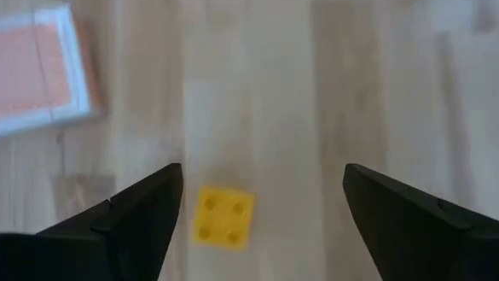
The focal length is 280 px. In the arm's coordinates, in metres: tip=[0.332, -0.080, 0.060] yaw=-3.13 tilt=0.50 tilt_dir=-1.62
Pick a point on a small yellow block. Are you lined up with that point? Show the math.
Small yellow block: at (223, 217)
Going straight down, the gripper lands at: (254, 176)
Gap right in the image ≈ -0.018 m
Gap up in the image ≈ -0.023 m
Image right, in the arm's axes = (cos(yaw), sin(yaw)) = (cos(-3.13), sin(-3.13)) = (-1.000, -0.012)
Image up, in the arm's axes = (-sin(yaw), cos(yaw)) = (0.012, -1.000)
Move = gap right · image right + gap up · image up = -0.018 · (-1.000, -0.012) + (-0.023) · (0.012, -1.000) = (0.018, 0.023) m
New position = tip + move = (0.332, -0.080) + (0.018, 0.023) = (0.350, -0.057) m
Distance to move = √(0.018² + 0.023²) = 0.029 m
Lined up (within 0.02 m)? 0.029 ≥ 0.02, so no
